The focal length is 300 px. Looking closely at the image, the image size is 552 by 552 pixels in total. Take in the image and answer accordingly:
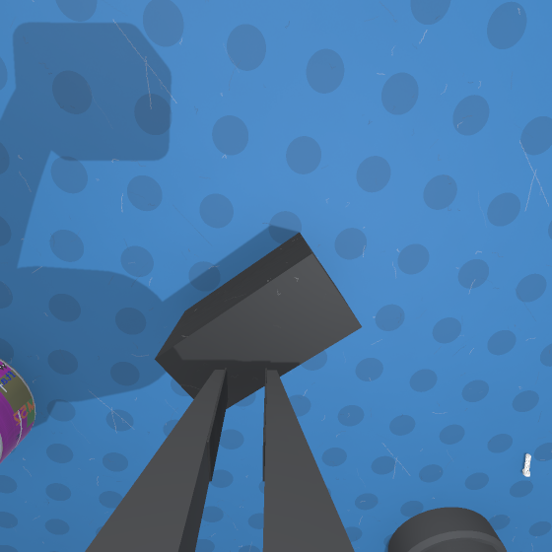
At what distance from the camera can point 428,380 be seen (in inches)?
7.96

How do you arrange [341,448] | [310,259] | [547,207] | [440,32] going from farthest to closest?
[341,448] > [547,207] > [440,32] > [310,259]

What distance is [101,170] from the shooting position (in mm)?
156

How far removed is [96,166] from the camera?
15.5 cm

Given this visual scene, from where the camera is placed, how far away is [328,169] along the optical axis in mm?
159

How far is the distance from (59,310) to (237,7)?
7.43 inches

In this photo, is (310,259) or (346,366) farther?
(346,366)

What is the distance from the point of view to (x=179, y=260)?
17.2 cm

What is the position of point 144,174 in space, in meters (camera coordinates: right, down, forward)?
(-0.070, -0.054, 0.157)

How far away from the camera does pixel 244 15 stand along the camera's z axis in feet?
0.449

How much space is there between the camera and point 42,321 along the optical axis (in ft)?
0.597

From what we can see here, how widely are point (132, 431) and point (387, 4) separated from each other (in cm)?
29.0

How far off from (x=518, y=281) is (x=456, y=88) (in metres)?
0.118

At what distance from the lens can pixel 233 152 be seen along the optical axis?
0.155 m

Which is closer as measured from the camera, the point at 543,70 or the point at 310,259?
the point at 310,259

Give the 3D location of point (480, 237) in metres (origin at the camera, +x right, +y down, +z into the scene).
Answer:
(0.119, -0.023, 0.172)

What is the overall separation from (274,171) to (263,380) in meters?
0.107
